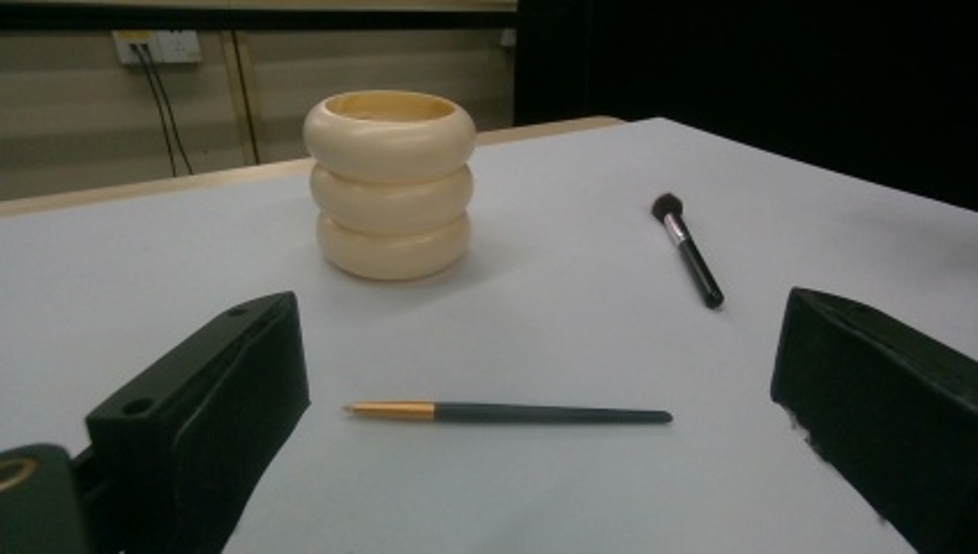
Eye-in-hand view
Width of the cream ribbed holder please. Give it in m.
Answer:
0.097
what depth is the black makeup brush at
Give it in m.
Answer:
0.419
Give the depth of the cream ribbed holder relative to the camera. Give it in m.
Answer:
0.269
